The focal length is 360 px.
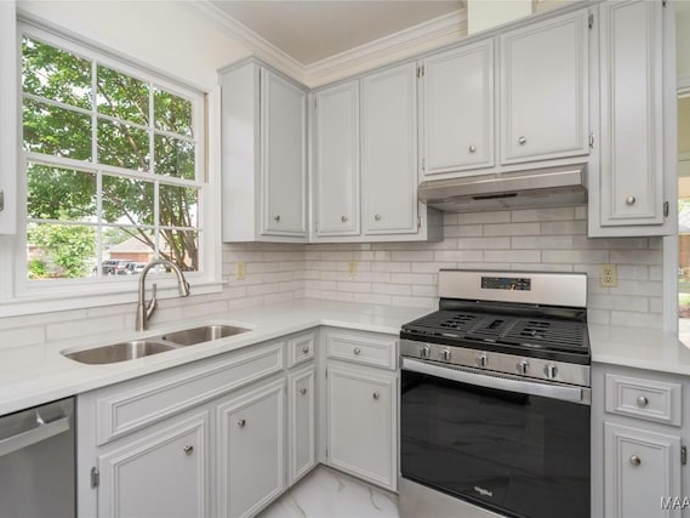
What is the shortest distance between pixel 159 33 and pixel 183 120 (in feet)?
1.52

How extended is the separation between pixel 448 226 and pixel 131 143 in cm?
196

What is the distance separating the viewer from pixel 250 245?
103 inches

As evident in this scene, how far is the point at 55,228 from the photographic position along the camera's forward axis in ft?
5.62

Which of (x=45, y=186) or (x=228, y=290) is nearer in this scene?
(x=45, y=186)

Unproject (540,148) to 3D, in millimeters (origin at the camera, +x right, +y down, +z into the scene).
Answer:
(984, -556, 1821)

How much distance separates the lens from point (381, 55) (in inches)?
108

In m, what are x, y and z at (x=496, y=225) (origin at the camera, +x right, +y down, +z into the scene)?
(0.95, -0.21, 2.26)

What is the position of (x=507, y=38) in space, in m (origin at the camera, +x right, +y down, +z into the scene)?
(0.85, -1.16, 1.89)

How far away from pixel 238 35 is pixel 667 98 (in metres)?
2.47

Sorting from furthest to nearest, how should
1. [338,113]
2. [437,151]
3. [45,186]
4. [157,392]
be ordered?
[338,113] > [437,151] > [45,186] > [157,392]

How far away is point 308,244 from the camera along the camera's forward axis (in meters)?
3.10

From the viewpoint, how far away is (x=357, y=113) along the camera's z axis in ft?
8.00

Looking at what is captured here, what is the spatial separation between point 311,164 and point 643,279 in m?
2.10

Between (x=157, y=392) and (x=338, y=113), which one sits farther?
(x=338, y=113)

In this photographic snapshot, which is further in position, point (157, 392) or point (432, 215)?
point (432, 215)

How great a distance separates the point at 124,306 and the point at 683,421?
244cm

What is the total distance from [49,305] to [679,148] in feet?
15.4

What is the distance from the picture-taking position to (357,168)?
2.45 m

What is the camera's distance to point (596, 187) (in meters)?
1.71

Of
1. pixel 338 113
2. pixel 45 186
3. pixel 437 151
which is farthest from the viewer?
pixel 338 113

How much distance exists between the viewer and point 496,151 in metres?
1.94

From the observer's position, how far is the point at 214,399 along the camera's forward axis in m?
1.58
